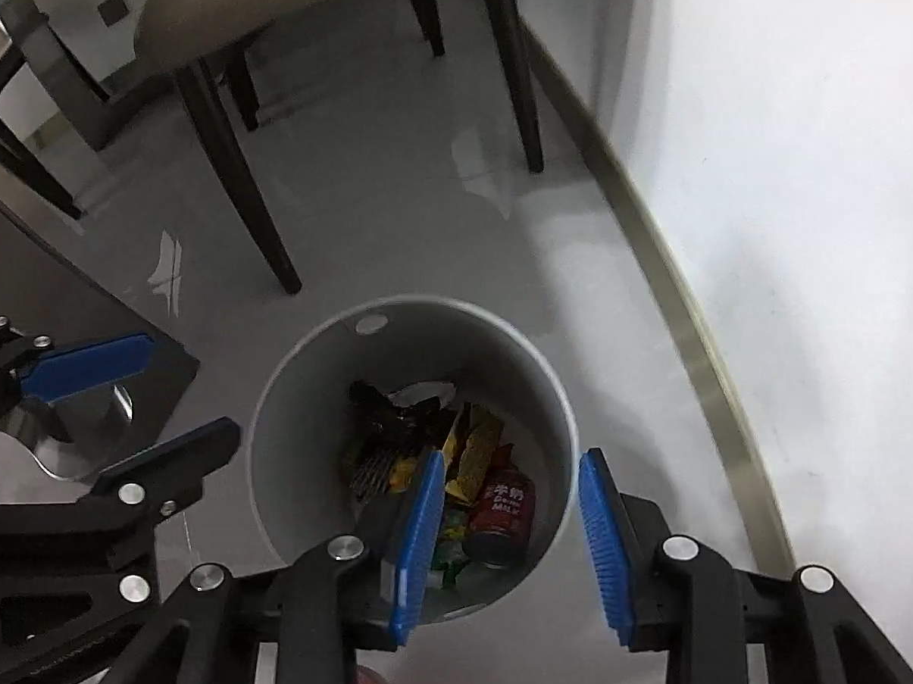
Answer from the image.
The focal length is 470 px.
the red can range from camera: 0.47 m.
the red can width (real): 0.06 m.
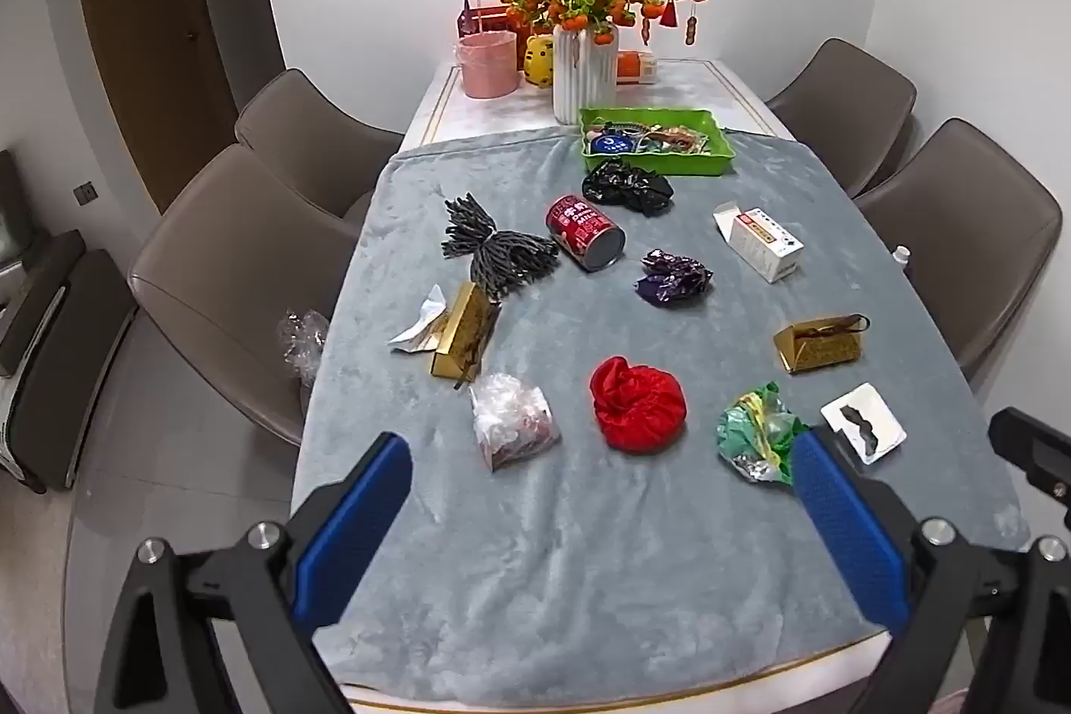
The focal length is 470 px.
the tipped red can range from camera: 0.54 m.
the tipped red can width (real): 0.06 m.
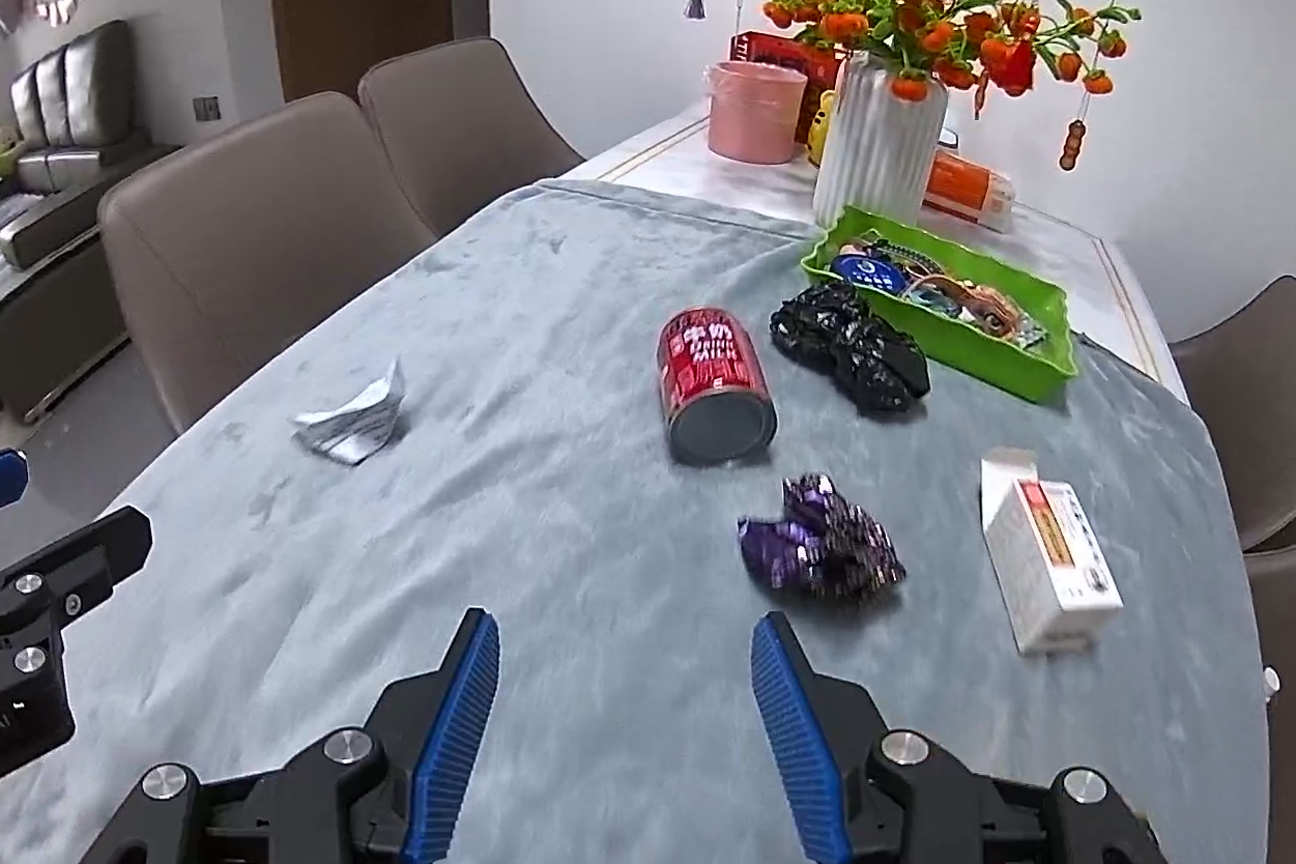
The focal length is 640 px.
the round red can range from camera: 0.34 m.
